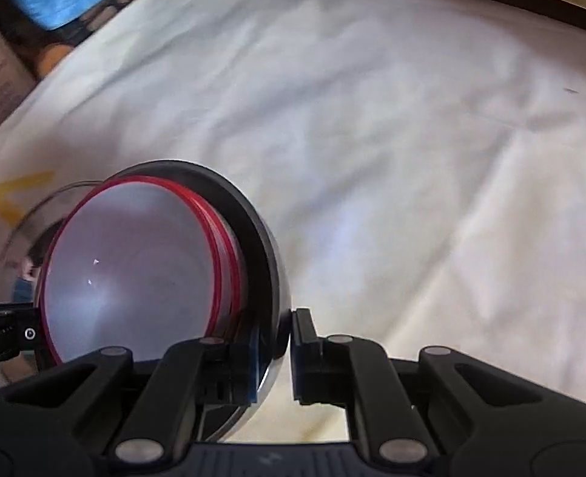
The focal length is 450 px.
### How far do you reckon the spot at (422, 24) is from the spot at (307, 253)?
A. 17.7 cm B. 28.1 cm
A

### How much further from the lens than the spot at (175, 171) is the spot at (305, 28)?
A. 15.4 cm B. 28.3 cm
A

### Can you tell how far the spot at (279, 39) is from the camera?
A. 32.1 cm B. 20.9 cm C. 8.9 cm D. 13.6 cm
A

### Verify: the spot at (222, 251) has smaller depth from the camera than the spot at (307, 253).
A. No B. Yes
B

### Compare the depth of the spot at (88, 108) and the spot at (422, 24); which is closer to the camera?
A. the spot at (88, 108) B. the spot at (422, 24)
B

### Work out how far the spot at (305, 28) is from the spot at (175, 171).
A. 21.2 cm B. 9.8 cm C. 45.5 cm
A

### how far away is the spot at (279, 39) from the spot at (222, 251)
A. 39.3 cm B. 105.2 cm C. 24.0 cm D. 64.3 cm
C

